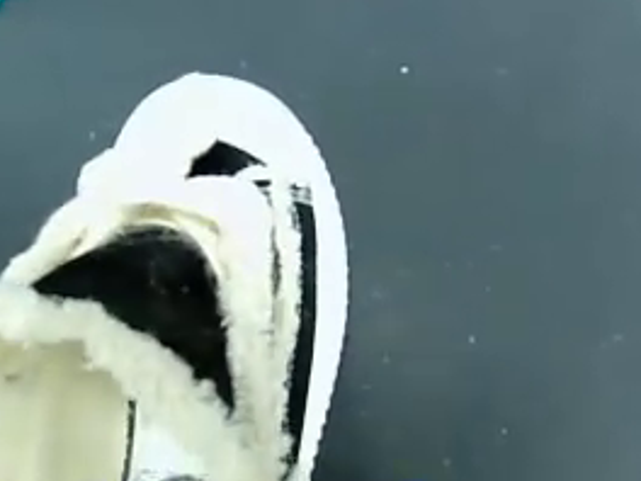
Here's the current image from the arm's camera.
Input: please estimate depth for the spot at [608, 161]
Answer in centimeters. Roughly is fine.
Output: 23 centimeters
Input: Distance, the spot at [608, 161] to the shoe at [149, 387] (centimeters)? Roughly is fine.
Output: 25 centimeters
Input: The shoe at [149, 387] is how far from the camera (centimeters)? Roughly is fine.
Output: 8 centimeters
